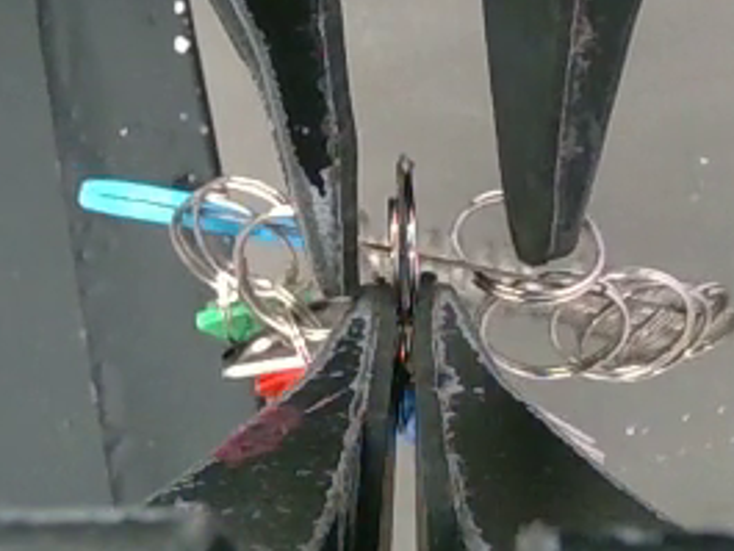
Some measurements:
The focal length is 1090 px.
(1) Out of the point at (527, 106) and the point at (178, 134), which one is the farther away? Reply in plain English.
Solution: I'd go with the point at (178, 134).
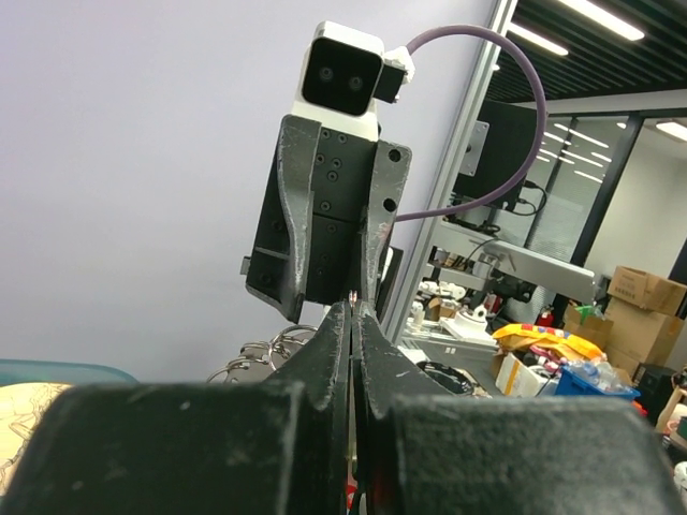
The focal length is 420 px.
(2) Out of the point at (419, 195) and the point at (549, 243), which one is the farther away? Reply in plain English.
Solution: I'd go with the point at (549, 243).
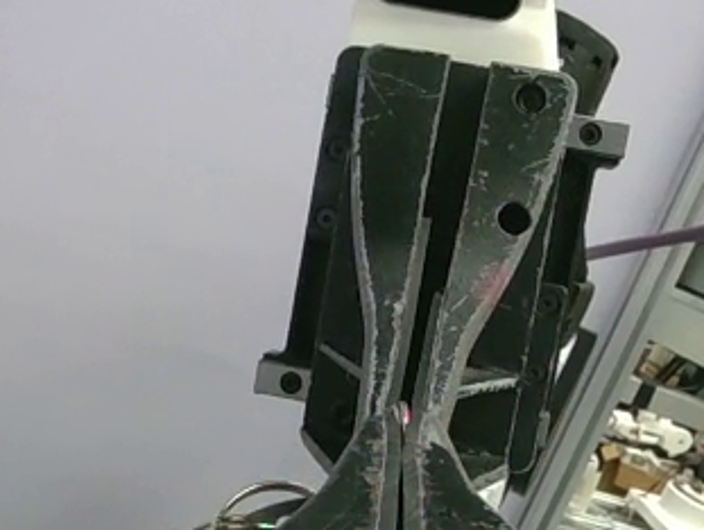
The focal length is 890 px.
(3) Out of the point at (26, 35) and the point at (594, 404), which one is the farther away? Reply in plain English.
Solution: I'd go with the point at (594, 404).
